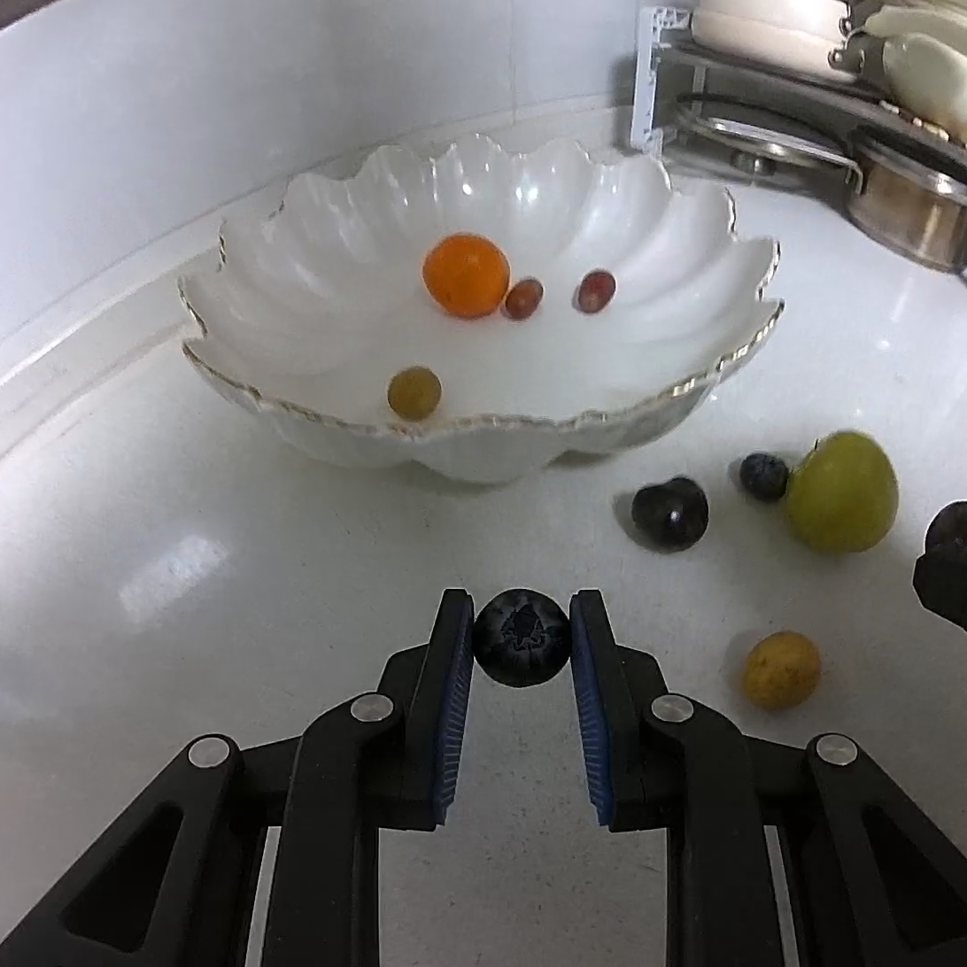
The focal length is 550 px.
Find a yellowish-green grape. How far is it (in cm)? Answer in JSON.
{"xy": [413, 392], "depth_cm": 22.5}
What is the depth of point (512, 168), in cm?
32.8
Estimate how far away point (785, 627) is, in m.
0.179
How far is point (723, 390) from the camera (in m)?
0.260
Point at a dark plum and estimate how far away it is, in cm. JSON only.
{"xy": [670, 512], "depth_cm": 18.8}
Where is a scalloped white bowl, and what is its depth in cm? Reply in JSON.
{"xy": [315, 220], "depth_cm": 28.9}
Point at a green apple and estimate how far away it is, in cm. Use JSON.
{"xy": [840, 493], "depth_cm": 17.0}
